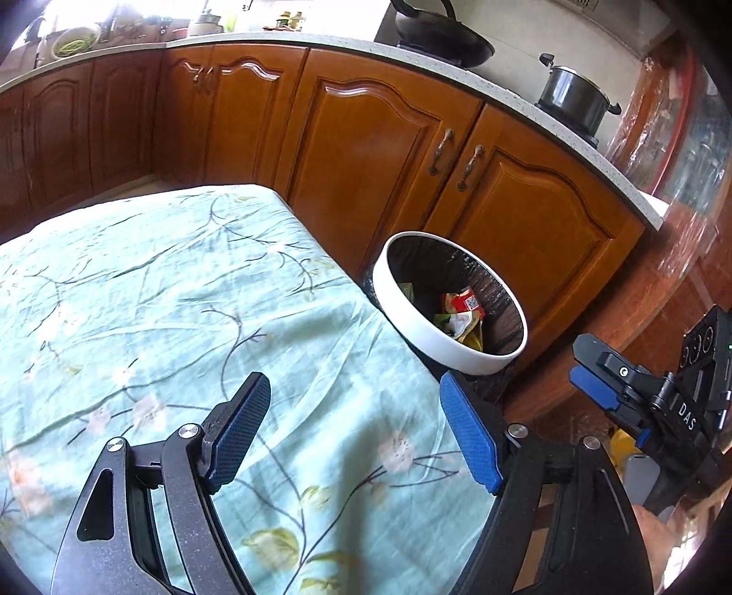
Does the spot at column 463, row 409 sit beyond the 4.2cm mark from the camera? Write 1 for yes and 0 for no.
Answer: 1
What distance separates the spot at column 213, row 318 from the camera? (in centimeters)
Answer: 20.6cm
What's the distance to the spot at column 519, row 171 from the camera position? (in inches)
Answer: 17.9in
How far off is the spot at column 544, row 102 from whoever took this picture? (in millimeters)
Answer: 480mm
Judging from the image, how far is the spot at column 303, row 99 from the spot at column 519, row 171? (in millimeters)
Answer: 547mm
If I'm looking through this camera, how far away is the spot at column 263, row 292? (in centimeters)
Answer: 24.2cm
